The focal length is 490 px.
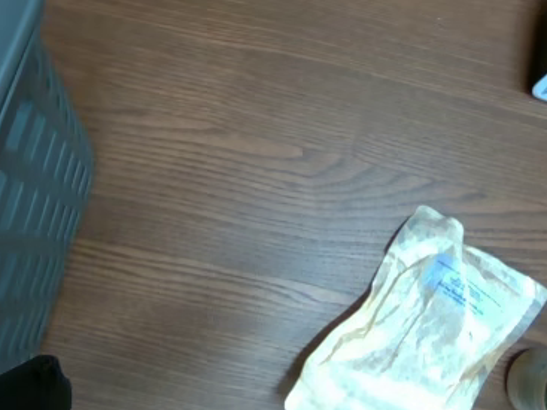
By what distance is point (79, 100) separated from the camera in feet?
1.467

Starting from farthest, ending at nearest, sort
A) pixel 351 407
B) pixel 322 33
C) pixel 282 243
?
1. pixel 322 33
2. pixel 282 243
3. pixel 351 407

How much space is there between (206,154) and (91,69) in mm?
130

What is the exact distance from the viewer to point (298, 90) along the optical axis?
1.527 feet

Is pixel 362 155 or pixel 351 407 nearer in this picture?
pixel 351 407

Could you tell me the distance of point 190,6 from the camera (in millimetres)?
470

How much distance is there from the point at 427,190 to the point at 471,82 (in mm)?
124

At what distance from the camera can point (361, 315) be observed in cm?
42.0

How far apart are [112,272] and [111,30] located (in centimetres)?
22.2

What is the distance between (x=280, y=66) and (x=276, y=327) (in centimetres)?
24.5

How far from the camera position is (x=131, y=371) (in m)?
0.415

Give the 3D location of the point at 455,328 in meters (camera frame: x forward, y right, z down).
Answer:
(0.407, 0.158, 0.107)

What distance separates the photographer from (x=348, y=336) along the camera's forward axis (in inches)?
16.26

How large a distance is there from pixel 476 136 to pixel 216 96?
0.845 feet

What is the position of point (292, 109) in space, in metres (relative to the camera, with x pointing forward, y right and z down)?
(0.462, 0.019, -0.090)

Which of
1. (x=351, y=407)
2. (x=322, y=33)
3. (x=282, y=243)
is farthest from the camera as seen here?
(x=322, y=33)

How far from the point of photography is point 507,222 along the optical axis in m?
0.462

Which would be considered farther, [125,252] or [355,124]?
[355,124]

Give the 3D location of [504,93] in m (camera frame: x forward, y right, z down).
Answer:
(0.482, 0.237, -0.115)

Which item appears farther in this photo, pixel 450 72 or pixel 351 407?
pixel 450 72

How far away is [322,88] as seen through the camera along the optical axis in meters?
0.468

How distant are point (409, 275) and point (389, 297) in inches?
1.07

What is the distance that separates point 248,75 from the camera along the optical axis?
0.464 meters
